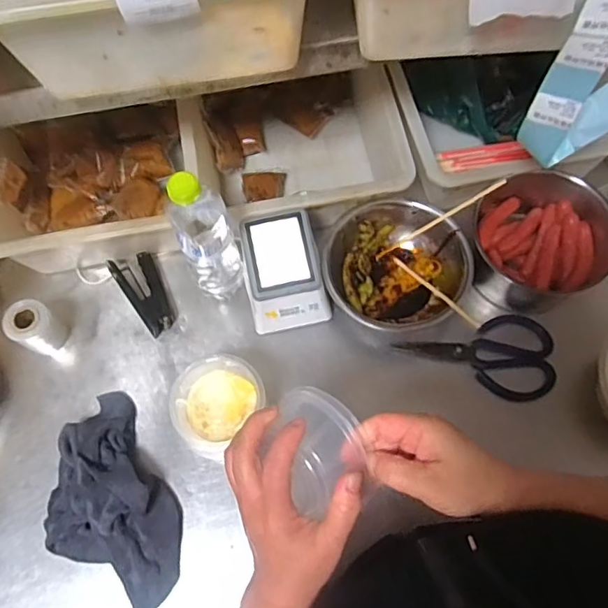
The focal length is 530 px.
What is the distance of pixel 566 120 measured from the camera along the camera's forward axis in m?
0.489

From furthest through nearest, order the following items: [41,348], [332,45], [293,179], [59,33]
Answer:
[293,179] > [41,348] > [332,45] > [59,33]

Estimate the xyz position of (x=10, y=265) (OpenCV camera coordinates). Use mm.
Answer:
(-410, -53, 745)

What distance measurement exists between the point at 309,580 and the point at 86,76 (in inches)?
17.38

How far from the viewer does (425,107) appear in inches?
30.70

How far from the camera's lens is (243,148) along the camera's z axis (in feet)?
2.626

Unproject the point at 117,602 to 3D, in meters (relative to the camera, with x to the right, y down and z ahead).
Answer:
(-0.205, 0.327, 0.584)

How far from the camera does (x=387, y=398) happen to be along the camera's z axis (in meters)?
0.686

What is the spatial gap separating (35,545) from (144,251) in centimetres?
38.1

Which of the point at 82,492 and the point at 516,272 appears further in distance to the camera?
the point at 516,272

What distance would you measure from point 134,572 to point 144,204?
45.6 centimetres

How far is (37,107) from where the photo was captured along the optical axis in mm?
498

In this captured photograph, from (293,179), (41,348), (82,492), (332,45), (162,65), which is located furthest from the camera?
(293,179)

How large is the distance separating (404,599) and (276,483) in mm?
107

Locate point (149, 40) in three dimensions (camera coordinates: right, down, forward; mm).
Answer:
(-123, -211, 426)

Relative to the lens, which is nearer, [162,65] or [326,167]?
[162,65]

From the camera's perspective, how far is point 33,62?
43.3 centimetres

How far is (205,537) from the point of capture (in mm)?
612

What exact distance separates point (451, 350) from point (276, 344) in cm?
22.5

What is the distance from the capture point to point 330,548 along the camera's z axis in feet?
1.226

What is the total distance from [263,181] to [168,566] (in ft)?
1.655

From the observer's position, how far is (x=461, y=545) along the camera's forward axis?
13.25 inches
